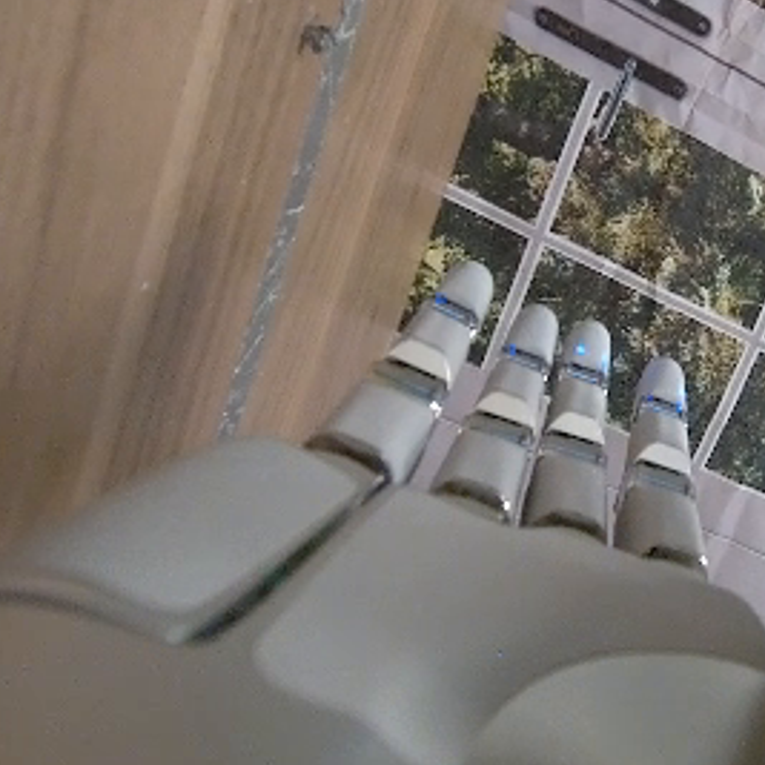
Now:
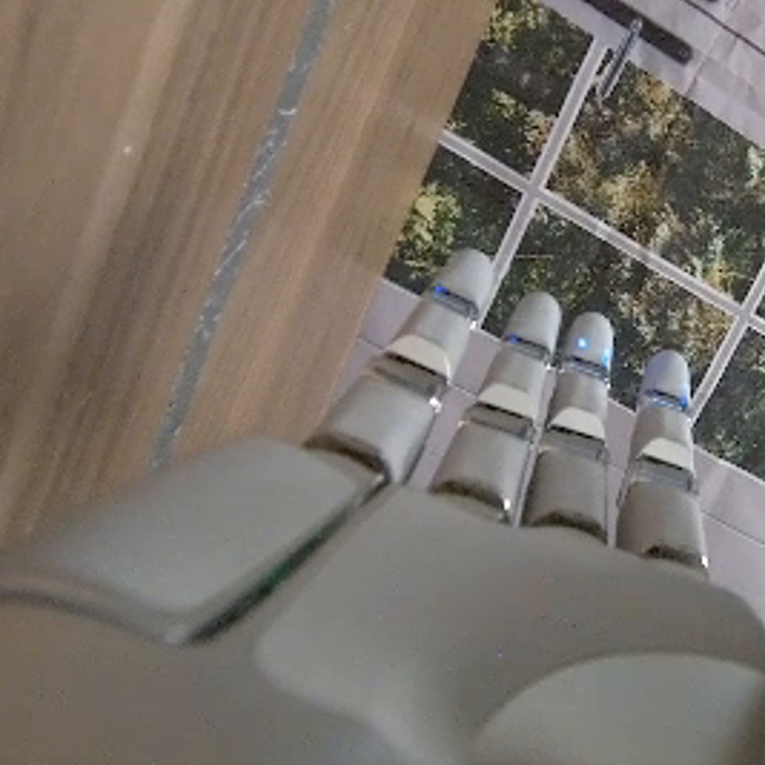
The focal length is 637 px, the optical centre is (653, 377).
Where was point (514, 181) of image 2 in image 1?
[519, 228]
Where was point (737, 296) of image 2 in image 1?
[747, 322]
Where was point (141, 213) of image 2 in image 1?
[162, 336]
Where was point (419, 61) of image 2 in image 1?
[419, 129]
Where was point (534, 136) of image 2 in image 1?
[536, 182]
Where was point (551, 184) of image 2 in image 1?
[556, 228]
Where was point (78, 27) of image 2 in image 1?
[93, 193]
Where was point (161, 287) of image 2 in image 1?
[185, 397]
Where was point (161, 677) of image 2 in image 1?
on the gripper
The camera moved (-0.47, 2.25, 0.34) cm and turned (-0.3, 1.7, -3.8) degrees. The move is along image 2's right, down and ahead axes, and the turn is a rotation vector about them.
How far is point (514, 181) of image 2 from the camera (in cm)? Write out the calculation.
In image 1: (519, 228)
Lens distortion: small, but non-square pixels can throw off triangulation
Depth by eye ~ 50.6 cm
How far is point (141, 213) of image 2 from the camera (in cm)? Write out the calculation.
In image 1: (162, 336)
Lens distortion: small, but non-square pixels can throw off triangulation
Depth by eye ~ 19.2 cm
